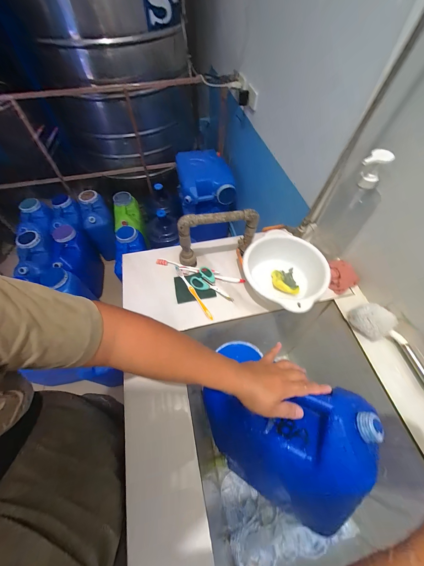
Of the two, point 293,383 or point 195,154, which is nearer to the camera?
point 293,383

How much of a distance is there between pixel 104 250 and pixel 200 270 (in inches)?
52.83

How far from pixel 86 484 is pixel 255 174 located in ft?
5.85

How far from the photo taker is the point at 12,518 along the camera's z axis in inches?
7.96

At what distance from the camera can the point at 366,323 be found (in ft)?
1.62

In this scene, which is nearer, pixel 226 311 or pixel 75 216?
pixel 226 311

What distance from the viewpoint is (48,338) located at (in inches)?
9.73

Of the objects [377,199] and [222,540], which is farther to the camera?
[222,540]

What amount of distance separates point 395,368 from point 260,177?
4.986 ft

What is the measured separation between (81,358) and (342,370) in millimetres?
765

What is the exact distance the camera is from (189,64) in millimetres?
1313

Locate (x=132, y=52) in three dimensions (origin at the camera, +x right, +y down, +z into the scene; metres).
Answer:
(-0.407, -1.186, 1.129)

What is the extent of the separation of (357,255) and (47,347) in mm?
655

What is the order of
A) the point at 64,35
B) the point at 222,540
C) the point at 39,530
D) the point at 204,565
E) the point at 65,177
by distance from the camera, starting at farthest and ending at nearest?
the point at 65,177 > the point at 64,35 > the point at 222,540 > the point at 204,565 > the point at 39,530

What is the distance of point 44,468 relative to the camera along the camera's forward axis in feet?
0.85

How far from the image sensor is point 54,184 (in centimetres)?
147.1

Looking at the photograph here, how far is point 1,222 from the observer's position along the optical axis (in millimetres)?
1588

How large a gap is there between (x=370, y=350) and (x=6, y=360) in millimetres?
683

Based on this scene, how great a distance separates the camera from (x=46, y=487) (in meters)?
0.25

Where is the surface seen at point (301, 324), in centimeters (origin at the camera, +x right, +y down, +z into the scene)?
(29.2, 13.6, 71.6)

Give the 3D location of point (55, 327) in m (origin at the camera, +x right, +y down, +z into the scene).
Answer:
(-0.178, 0.051, 0.251)

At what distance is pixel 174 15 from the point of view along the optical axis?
3.219 feet

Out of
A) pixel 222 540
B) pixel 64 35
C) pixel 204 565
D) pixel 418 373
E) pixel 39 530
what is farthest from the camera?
pixel 64 35
